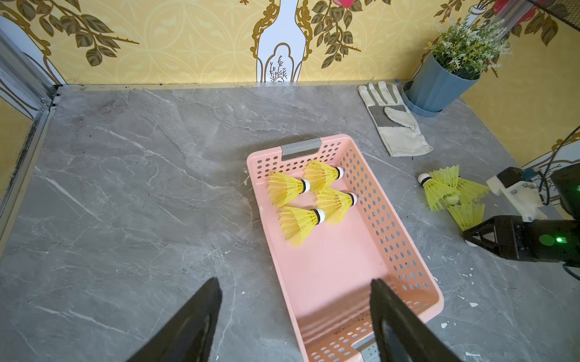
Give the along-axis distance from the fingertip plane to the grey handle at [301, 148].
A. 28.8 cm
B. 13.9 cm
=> A
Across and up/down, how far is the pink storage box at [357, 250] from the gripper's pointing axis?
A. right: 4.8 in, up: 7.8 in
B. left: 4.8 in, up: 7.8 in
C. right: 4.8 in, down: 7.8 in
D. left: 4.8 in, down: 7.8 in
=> C
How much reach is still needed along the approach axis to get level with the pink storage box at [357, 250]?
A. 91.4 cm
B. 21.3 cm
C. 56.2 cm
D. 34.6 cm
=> B
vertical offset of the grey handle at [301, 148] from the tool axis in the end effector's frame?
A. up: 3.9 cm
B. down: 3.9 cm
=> B
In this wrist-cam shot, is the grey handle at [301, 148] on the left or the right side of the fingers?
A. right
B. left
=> A
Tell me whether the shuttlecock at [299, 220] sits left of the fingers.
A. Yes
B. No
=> B
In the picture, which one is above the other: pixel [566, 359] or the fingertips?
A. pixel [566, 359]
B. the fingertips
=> B
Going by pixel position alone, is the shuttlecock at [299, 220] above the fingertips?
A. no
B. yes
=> B
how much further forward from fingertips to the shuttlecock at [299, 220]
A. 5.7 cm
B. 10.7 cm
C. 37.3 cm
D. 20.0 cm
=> D
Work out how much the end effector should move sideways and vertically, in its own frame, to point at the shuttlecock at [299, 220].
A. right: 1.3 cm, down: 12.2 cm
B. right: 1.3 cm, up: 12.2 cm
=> A
